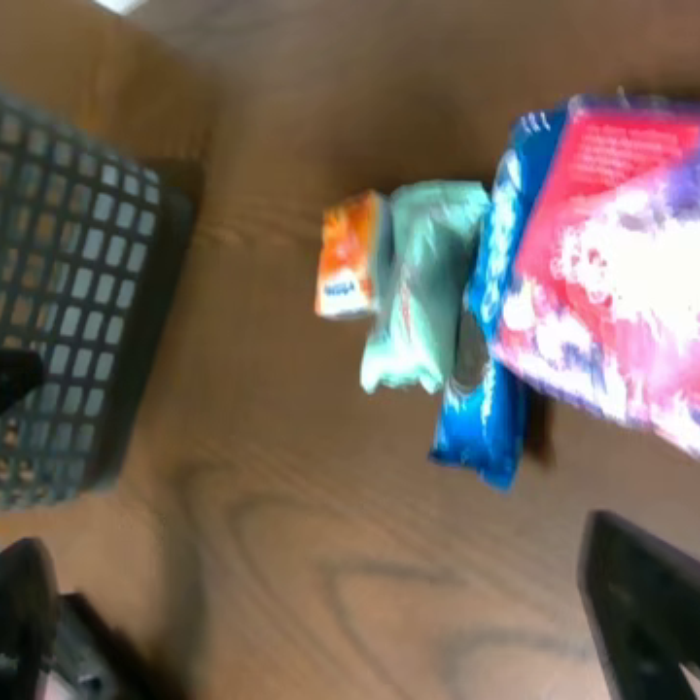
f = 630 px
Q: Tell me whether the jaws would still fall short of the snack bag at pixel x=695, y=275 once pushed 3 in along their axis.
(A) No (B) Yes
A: (B) Yes
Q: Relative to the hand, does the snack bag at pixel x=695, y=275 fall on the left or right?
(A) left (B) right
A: (B) right
